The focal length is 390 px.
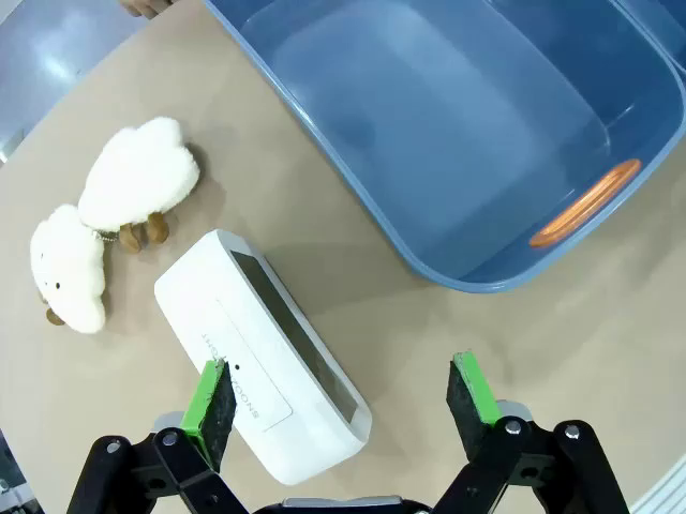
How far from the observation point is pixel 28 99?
1.291 m

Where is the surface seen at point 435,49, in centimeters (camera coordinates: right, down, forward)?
(6.9, -15.8, 25.3)

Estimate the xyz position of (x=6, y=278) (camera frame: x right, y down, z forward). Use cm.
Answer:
(-33.1, 1.6, 28.0)

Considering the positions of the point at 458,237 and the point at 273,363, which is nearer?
the point at 273,363

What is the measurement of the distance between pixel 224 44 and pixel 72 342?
0.914ft

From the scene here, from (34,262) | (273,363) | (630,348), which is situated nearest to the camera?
(273,363)

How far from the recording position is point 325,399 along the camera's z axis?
16.9cm

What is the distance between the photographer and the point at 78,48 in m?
1.290

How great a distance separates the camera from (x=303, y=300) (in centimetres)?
24.8

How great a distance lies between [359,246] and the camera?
248 mm

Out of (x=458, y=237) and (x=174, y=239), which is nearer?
(x=458, y=237)

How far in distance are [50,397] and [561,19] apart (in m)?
0.504

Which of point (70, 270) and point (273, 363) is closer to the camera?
point (273, 363)

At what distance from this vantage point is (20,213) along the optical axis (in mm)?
286

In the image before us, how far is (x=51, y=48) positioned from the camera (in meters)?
1.315

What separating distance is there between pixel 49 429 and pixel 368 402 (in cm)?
29.1

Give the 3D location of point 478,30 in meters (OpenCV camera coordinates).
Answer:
(0.105, -0.180, 0.252)

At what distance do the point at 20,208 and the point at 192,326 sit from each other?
279 millimetres

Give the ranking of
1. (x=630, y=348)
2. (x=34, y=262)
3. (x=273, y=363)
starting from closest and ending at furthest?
(x=273, y=363) → (x=630, y=348) → (x=34, y=262)

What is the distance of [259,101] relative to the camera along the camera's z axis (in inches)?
10.55

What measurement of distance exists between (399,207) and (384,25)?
0.149 meters

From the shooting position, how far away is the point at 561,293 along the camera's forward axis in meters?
0.230

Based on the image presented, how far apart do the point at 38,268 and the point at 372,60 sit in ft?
0.990
